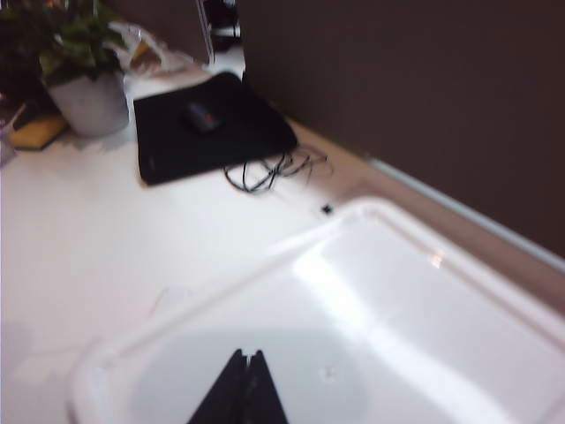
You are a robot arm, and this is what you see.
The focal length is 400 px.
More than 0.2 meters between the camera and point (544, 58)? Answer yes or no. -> yes
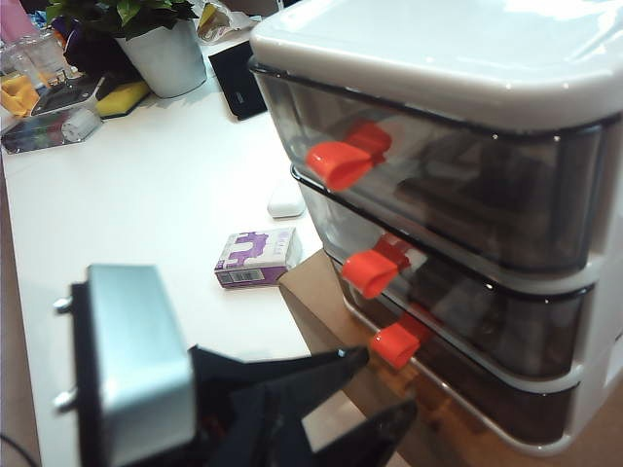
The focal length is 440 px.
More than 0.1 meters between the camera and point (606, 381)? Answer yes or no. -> yes
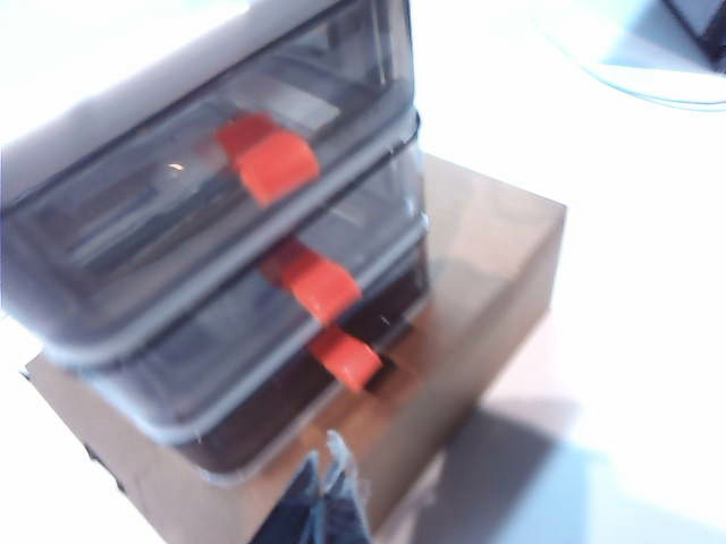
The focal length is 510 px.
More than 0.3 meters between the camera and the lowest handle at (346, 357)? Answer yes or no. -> no
